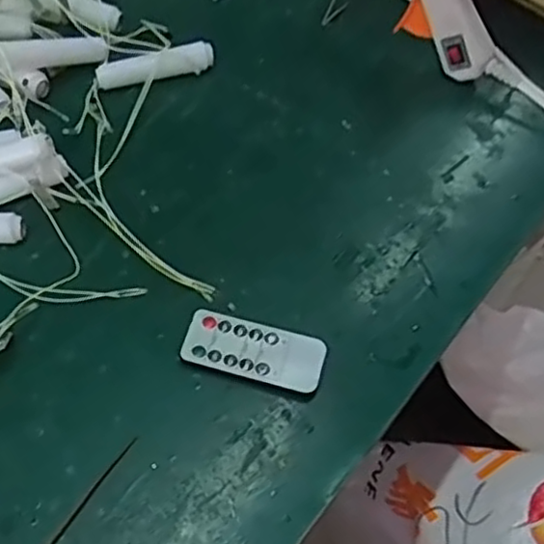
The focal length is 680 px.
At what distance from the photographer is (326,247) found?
481mm

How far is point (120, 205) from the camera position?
1.572 ft

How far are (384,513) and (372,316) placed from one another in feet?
1.496

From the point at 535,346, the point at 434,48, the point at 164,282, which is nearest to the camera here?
the point at 164,282

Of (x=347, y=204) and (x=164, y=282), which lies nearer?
(x=164, y=282)

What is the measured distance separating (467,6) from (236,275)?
261mm

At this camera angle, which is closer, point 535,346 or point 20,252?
point 20,252

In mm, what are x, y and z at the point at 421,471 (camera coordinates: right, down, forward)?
(158, 213, 734)

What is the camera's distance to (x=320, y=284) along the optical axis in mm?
463

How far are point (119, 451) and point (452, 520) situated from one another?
428 millimetres

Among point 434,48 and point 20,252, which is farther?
point 434,48

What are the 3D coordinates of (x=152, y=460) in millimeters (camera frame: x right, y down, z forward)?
(-67, 108, 374)

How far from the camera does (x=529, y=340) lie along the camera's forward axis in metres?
0.674

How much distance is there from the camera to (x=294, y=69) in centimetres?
59.2

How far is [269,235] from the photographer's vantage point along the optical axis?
0.478 m

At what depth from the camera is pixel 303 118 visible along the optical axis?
550 mm

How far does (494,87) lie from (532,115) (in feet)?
0.117

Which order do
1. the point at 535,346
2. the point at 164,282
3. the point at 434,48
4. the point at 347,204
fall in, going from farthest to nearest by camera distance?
the point at 535,346
the point at 434,48
the point at 347,204
the point at 164,282

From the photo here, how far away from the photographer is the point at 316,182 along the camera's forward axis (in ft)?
1.675

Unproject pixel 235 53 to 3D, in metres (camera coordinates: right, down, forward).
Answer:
(-0.032, -0.172, 0.585)

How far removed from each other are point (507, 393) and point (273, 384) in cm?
41.7

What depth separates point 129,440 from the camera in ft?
1.244

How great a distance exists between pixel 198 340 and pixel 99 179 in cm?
15.4
